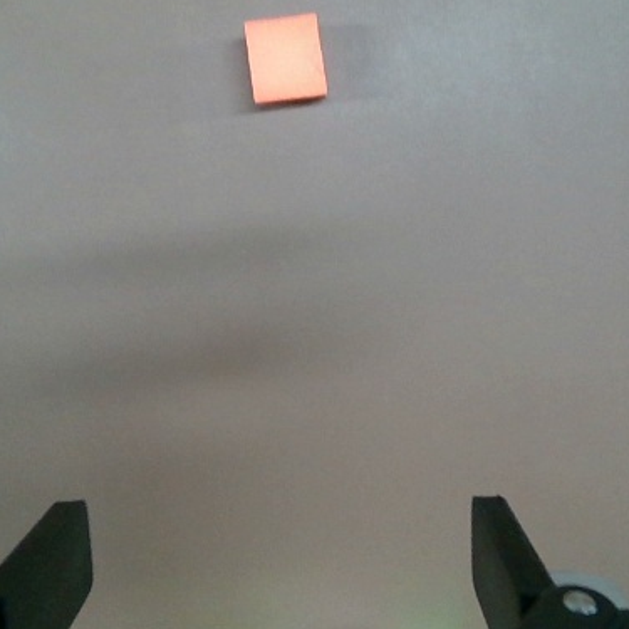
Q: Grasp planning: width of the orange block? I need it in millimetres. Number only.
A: 57
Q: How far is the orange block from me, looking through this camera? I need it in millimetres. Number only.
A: 522
